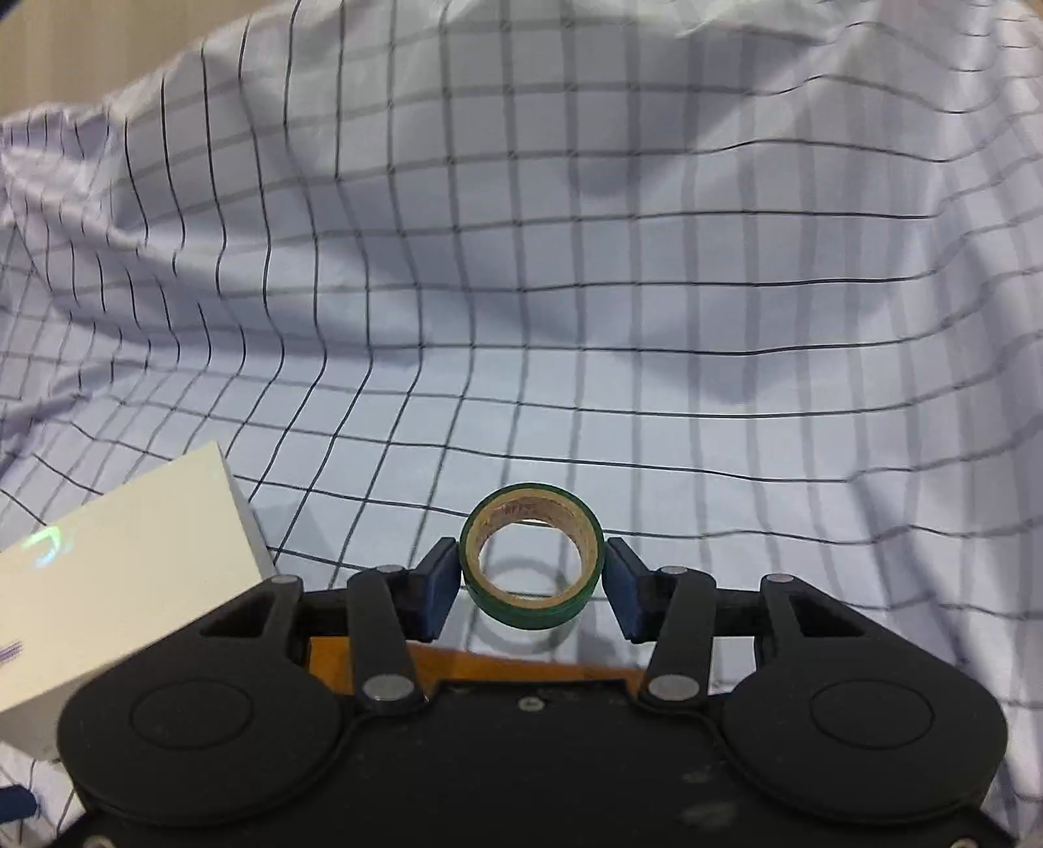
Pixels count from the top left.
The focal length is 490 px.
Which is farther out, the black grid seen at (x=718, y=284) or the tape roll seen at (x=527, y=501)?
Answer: the black grid
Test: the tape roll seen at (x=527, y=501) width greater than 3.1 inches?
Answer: no
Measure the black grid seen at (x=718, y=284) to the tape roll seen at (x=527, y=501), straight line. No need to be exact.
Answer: around 18 centimeters
